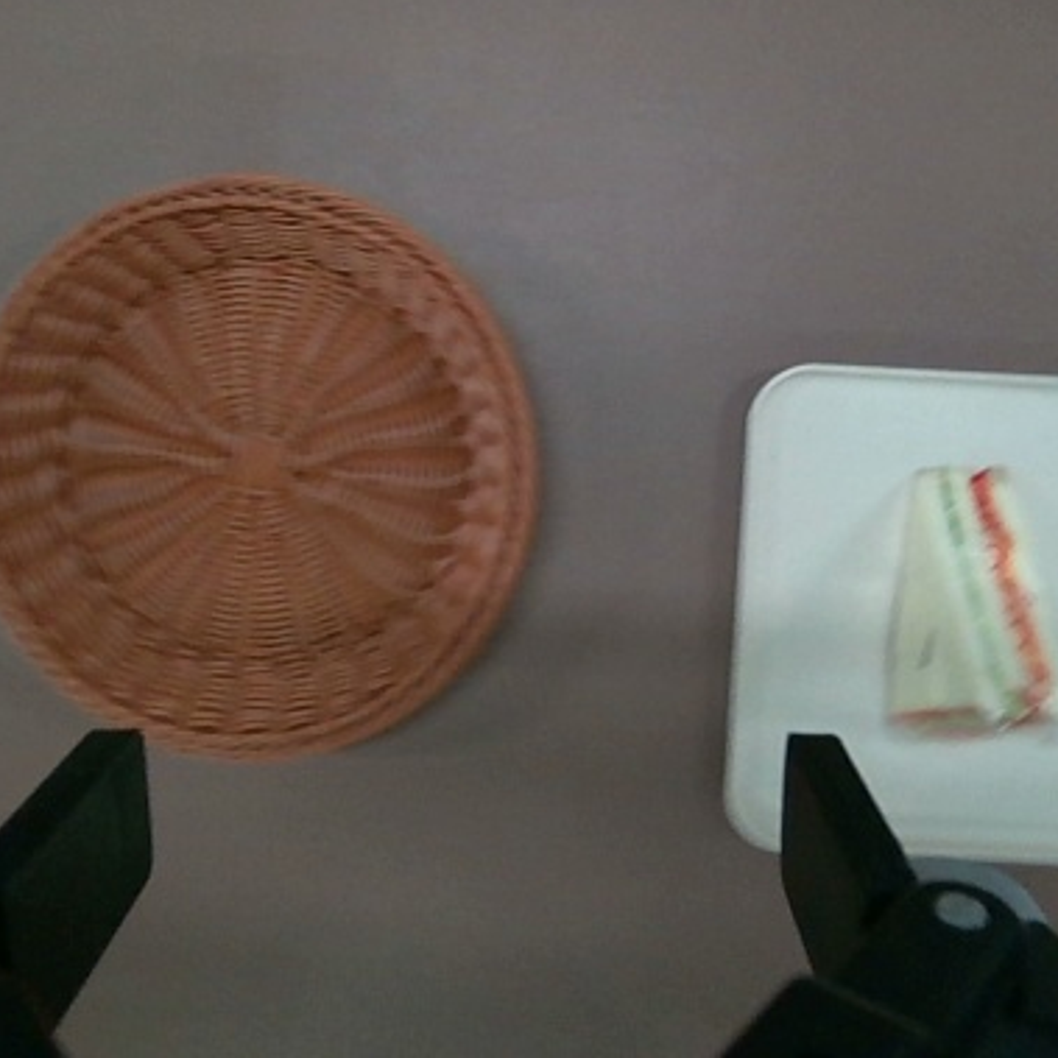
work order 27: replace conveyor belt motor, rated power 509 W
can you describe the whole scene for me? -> a round brown woven basket sits empty on the left of a plain greyish surface, and a white tray with a wedge-shaped sandwich on it is on the right. the dark fingers of a gripper poke in from the bottom corners.
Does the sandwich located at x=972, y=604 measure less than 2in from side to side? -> no
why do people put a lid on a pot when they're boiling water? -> the lid traps heat, so the water boils faster and uses less energy.
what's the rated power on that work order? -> 509 W
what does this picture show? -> it's a top-down view of an empty wicker basket and a sandwich on a white tray, with dark gripper fingers at the bottom.
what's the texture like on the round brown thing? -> it has a woven wicker texture with ribs spreading out from the middle.
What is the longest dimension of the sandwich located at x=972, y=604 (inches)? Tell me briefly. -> 5.7in or so.
